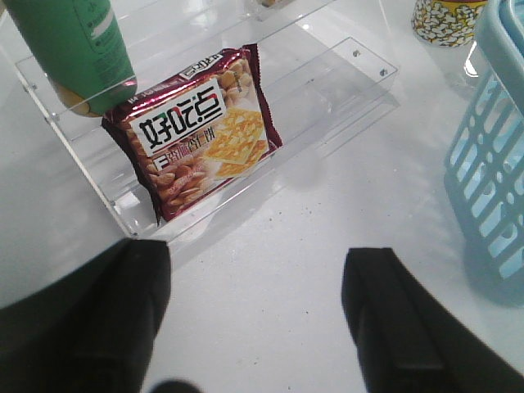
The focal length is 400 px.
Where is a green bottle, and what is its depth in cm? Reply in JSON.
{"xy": [78, 50], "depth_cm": 28.4}
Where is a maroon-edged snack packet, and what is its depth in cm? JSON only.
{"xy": [201, 130], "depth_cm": 34.5}
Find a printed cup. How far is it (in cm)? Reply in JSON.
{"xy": [445, 20], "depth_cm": 50.3}
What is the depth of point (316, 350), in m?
0.332
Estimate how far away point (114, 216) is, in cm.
40.0
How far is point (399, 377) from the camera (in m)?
0.071
